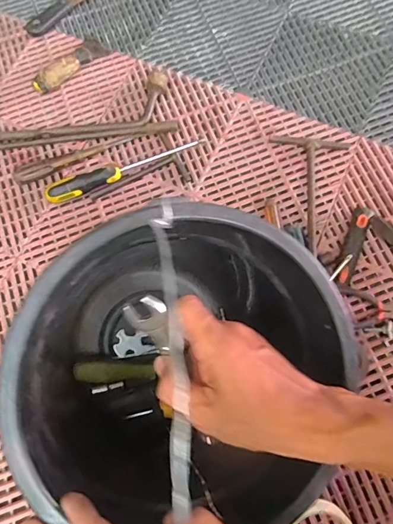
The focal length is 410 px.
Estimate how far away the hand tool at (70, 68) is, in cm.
69.0
